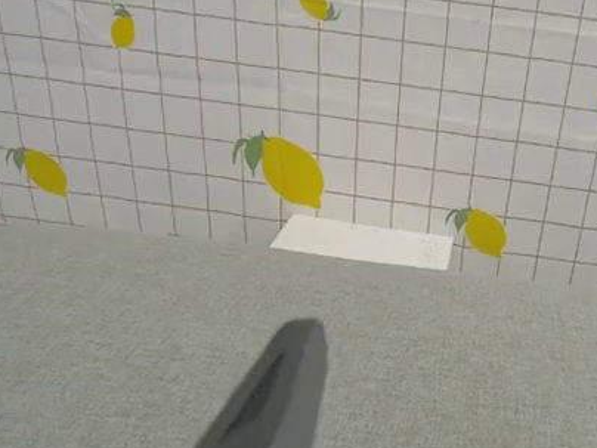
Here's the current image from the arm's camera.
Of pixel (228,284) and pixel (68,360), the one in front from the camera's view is pixel (68,360).
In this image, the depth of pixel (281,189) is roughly 38.7 in.
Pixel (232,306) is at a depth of 15.3 in.
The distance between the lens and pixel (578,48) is 31.6 in.
